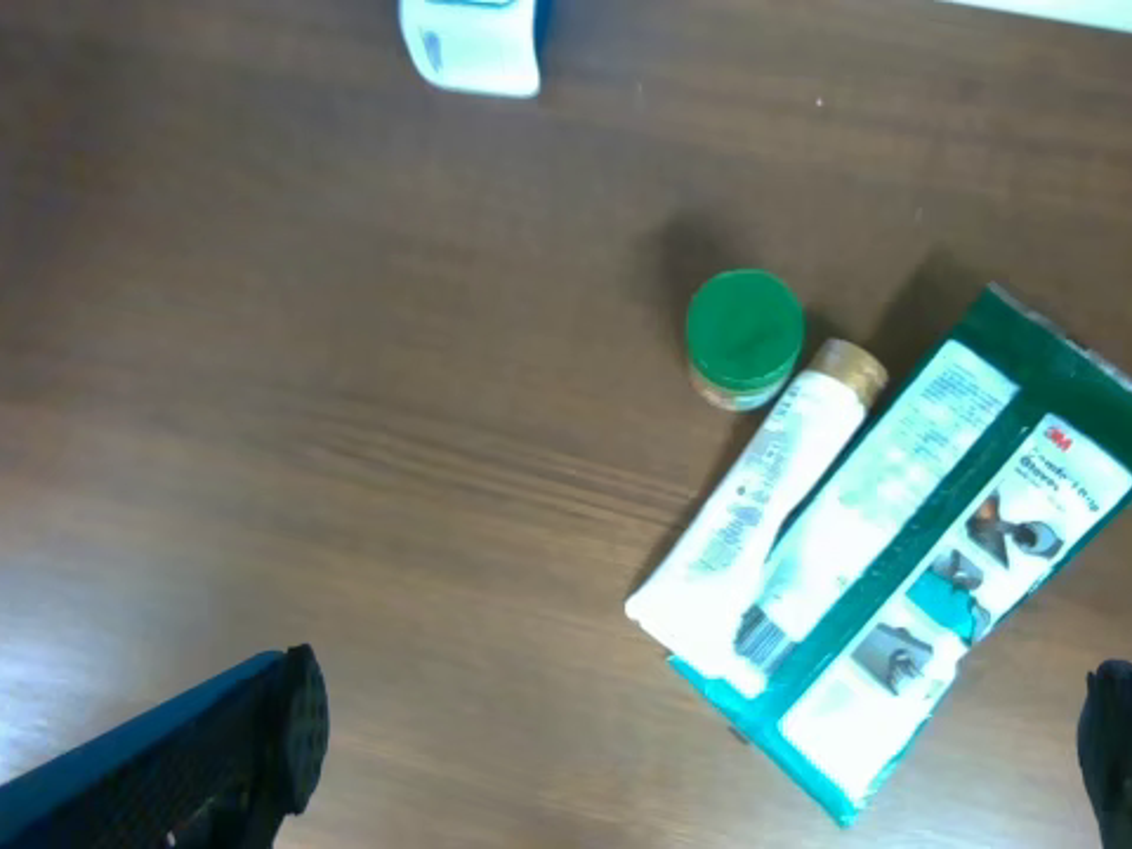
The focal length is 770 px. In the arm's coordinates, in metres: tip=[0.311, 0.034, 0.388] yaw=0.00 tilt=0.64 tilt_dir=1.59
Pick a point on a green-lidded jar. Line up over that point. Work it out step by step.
Green-lidded jar: pixel (744, 333)
Spot straight below the gripper: (689, 611)
Gap right in the picture ≈ 0.029 m
Gap up in the picture ≈ 0.153 m
Picture right, in the arm's axes = (cos(yaw), sin(yaw)) = (cos(0.00), sin(0.00)) = (1.000, 0.000)
Picture up, in the arm's axes = (-sin(yaw), cos(yaw)) = (0.000, 1.000)
Move = gap right × picture right + gap up × picture up = 0.029 × (1.000, 0.000) + 0.153 × (0.000, 1.000) = (0.029, 0.153) m
Goal = tip + move = (0.311, 0.034) + (0.029, 0.153) = (0.340, 0.187) m
Length of the move = √(0.029² + 0.153²) = 0.156 m
Lined up already (within 0.02 m)? 0.156 ≥ 0.02, so no
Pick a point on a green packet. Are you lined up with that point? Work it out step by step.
Green packet: pixel (1022, 439)
Spot straight below the gripper: (689, 611)
Gap right in the picture ≈ 0.190 m
Gap up in the picture ≈ 0.098 m
Picture right, in the arm's axes = (cos(yaw), sin(yaw)) = (cos(0.00), sin(0.00)) = (1.000, 0.000)
Picture up, in the arm's axes = (-sin(yaw), cos(yaw)) = (0.000, 1.000)
Move = gap right × picture right + gap up × picture up = 0.190 × (1.000, 0.000) + 0.098 × (0.000, 1.000) = (0.190, 0.098) m
Goal = tip + move = (0.311, 0.034) + (0.190, 0.098) = (0.501, 0.132) m
Length of the move = √(0.190² + 0.098²) = 0.214 m
Lined up (within 0.02 m)? 0.214 ≥ 0.02, so no
